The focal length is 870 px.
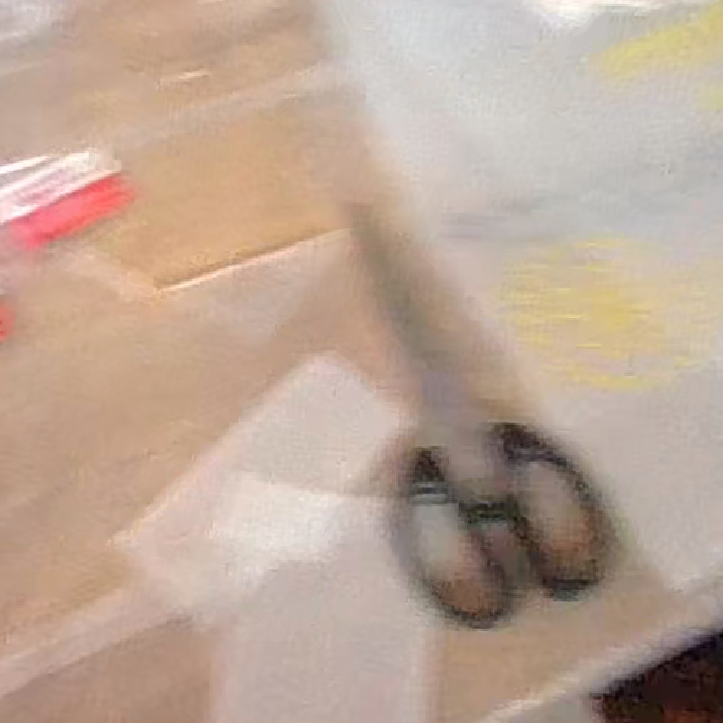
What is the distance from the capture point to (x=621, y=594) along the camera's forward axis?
0.961ft

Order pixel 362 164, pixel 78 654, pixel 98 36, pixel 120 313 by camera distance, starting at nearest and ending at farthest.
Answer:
1. pixel 78 654
2. pixel 120 313
3. pixel 362 164
4. pixel 98 36

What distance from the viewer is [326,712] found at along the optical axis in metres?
0.27

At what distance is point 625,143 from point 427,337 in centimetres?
14.2

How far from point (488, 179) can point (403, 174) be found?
0.125 feet

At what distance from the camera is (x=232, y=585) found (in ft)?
0.96

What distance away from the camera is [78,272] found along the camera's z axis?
345 mm

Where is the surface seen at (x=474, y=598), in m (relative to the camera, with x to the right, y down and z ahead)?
(0.038, 0.079, 0.292)

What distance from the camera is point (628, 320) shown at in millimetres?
353

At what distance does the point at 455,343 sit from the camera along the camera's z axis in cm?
34.3

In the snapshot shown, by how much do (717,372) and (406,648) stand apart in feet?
0.53

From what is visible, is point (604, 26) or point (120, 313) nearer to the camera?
point (120, 313)

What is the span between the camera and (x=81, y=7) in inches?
16.70

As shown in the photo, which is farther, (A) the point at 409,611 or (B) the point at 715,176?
(B) the point at 715,176

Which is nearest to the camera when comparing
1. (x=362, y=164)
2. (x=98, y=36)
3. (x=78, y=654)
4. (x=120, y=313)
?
(x=78, y=654)

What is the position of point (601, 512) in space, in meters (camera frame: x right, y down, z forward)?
(0.083, 0.052, 0.303)

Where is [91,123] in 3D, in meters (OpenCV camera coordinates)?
(-0.124, -0.109, 0.389)

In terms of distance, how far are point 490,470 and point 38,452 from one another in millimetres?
164

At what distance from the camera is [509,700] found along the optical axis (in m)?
0.28

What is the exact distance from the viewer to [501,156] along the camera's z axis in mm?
388

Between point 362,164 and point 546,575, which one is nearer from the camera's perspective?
point 546,575

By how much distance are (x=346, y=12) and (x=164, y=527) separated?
25.0 centimetres

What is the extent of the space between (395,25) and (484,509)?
0.23 meters
